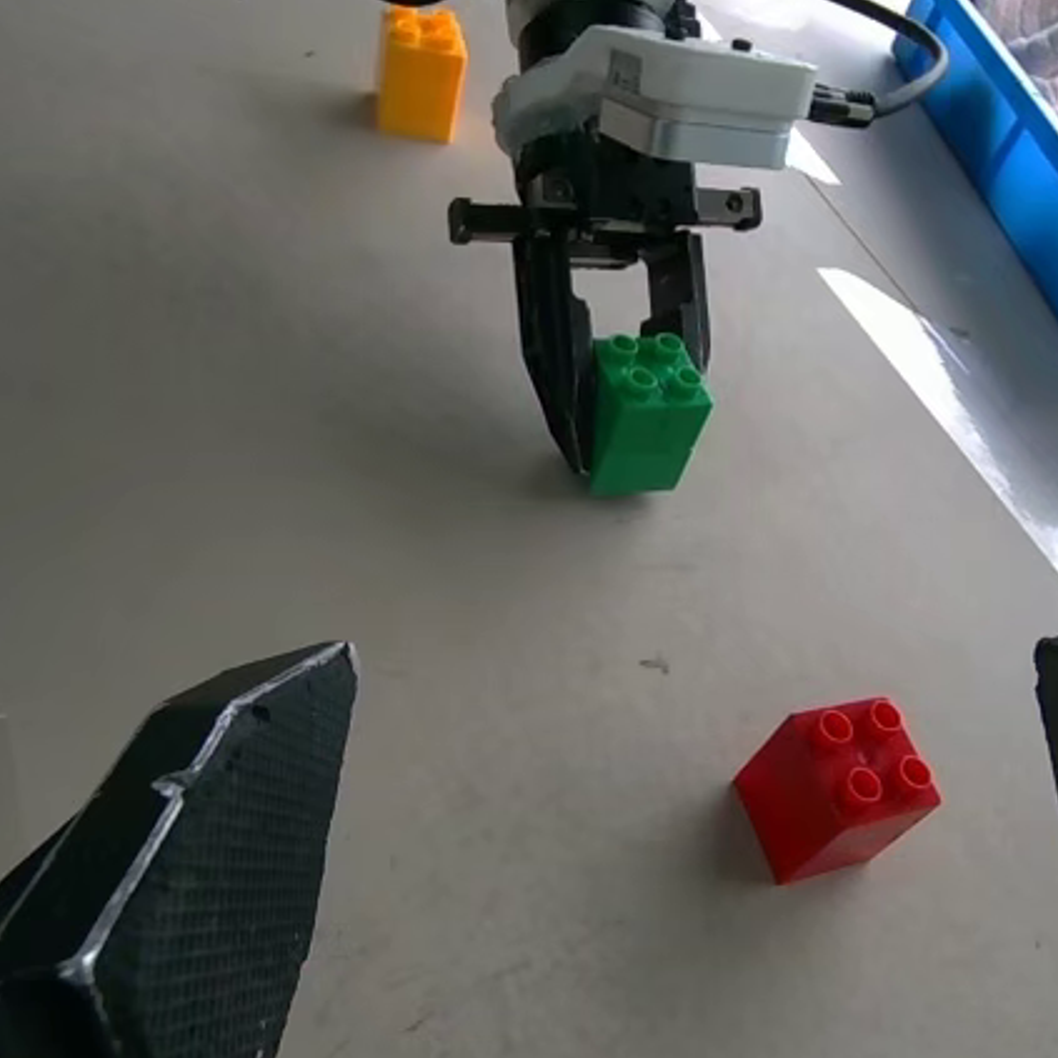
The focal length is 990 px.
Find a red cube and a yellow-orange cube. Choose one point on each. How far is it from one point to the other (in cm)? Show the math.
Red cube: at (834, 784), depth ≈ 22.6 cm
Yellow-orange cube: at (421, 73), depth ≈ 36.4 cm
Offset in the image plane ≈ 26.1 cm
Depth offset = 36.4 − 22.6 = 13.8 cm
Straight-line distance = √(offset in the image plane² + depth offset²) = √(26.1² + 13.8²) = 29.5 cm
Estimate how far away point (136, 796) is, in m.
0.07
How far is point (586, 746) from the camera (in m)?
0.25
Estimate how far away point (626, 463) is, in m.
0.29
